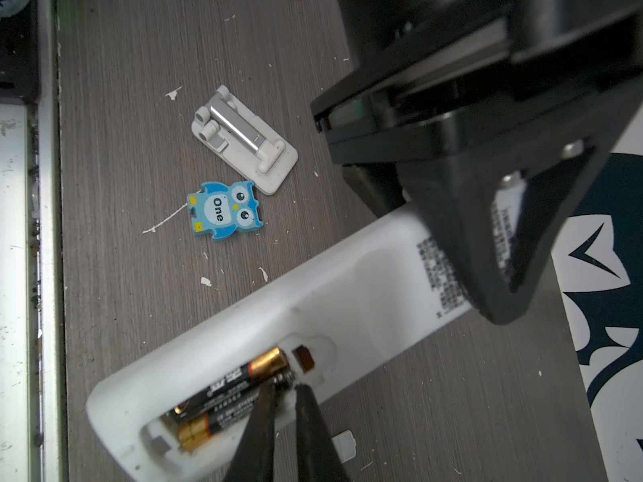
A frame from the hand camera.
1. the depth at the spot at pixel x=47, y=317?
Estimated at 195 millimetres.
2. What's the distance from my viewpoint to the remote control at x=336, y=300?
About 95 millimetres.
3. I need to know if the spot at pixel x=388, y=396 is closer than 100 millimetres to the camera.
No
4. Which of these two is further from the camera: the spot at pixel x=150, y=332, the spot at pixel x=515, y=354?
the spot at pixel x=515, y=354
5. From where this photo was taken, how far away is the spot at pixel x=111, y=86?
It's roughly 249 millimetres from the lens.
